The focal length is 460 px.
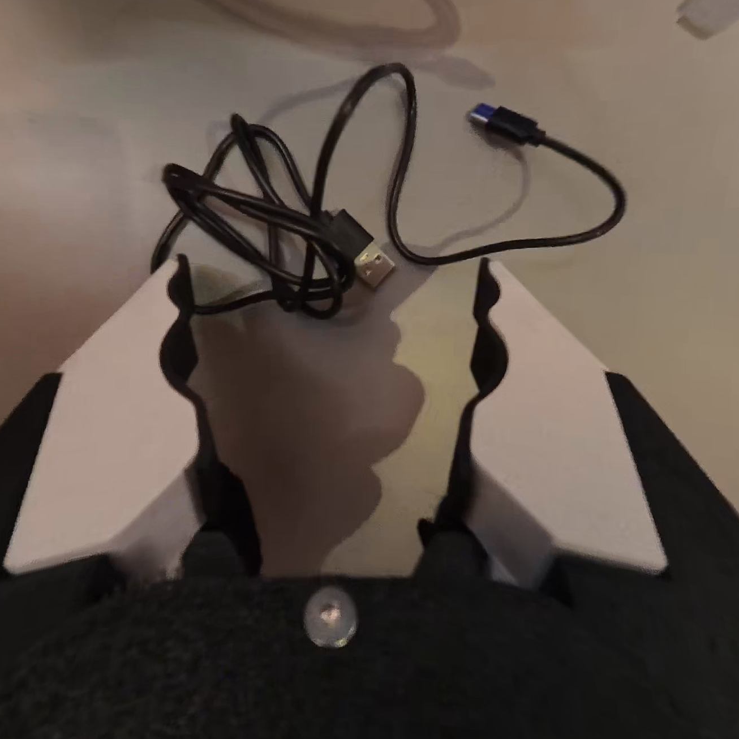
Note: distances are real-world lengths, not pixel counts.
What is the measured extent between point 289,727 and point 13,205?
165mm

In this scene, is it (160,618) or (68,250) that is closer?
(160,618)

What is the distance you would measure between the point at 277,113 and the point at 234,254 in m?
0.052

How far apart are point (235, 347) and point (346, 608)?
4.70 inches

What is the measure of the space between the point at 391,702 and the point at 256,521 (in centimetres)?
13.5

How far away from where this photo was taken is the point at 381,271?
164 millimetres

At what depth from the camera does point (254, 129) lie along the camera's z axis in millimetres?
145

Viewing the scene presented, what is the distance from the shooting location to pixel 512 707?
1.96 inches

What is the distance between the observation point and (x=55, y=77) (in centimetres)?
13.0

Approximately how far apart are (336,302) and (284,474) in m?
0.067

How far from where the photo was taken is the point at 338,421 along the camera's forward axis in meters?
0.174

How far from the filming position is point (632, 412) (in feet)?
0.276

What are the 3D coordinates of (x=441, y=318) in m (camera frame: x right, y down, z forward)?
(0.027, -0.021, 0.175)

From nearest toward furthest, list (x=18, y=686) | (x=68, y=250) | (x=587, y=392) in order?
(x=18, y=686), (x=587, y=392), (x=68, y=250)

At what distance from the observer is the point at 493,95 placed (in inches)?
6.36

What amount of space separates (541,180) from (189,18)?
14.0cm

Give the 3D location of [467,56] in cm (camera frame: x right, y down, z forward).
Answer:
(3.7, -11.7, 15.6)

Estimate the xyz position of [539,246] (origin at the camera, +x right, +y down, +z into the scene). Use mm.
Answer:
(65, -49, 176)

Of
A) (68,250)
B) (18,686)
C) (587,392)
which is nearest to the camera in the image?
(18,686)

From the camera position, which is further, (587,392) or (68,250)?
(68,250)

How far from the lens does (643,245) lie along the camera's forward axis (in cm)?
18.6

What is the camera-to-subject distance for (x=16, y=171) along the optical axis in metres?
0.134

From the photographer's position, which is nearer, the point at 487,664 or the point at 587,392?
the point at 487,664
